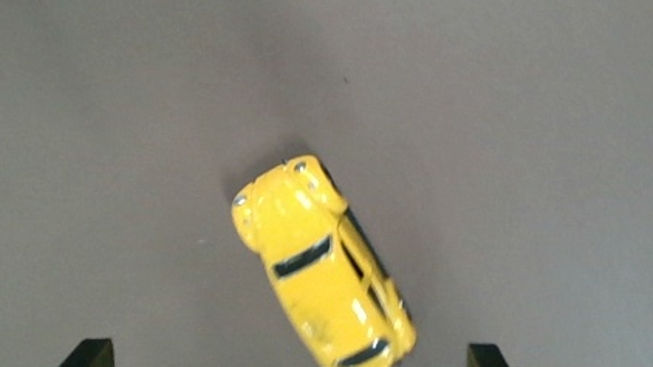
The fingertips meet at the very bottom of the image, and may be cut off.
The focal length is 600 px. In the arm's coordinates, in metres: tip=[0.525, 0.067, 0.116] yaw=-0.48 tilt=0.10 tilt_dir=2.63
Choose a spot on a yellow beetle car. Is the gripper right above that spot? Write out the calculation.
Yellow beetle car: pixel (333, 285)
Where the gripper would land: (325, 261)
Offset right in the picture ≈ 0.003 m
Offset up in the picture ≈ -0.011 m
Picture right, in the arm's axes = (cos(yaw), sin(yaw)) = (cos(-0.48), sin(-0.48)) = (0.887, -0.462)
Picture up, in the arm's axes = (-sin(yaw), cos(yaw)) = (0.462, 0.887)
Move = offset right × picture right + offset up × picture up = 0.003 × (0.887, -0.462) + (-0.011) × (0.462, 0.887) = (-0.002, -0.011) m
Target = tip + move = (0.525, 0.067) + (-0.002, -0.011) = (0.523, 0.056) m
Distance to move = √((-0.002)² + (-0.011)²) = 0.011 m
Lined up (within 0.02 m)? 0.011 < 0.02, so yes
